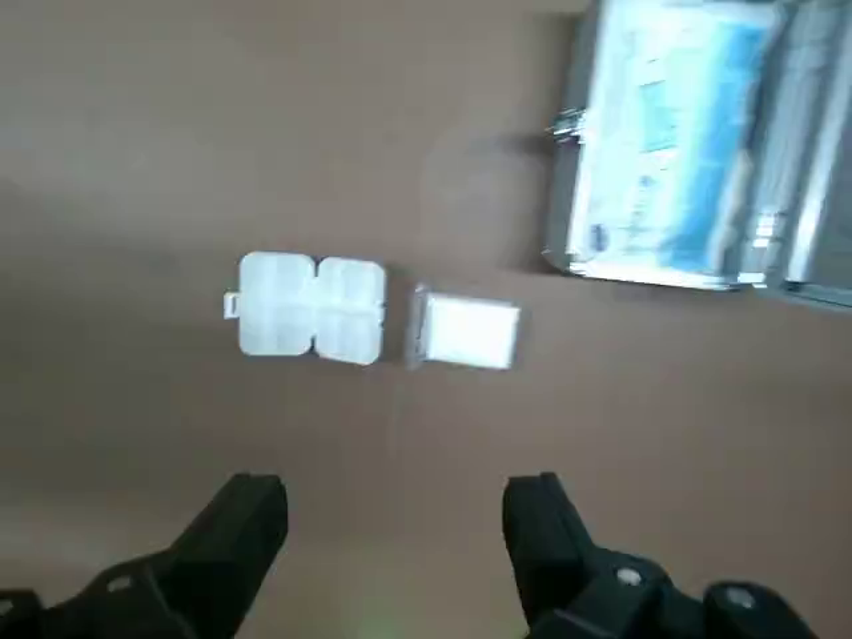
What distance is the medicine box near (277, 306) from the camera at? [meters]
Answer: Roughly 0.56 meters.
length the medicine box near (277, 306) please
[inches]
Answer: It comes to about 7 inches.
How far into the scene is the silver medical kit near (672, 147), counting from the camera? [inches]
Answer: 18 inches from the camera.
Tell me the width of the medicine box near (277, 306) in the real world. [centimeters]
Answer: Somewhere near 11 centimeters.
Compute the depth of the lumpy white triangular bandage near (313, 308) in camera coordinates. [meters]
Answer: Depth: 0.56 meters.
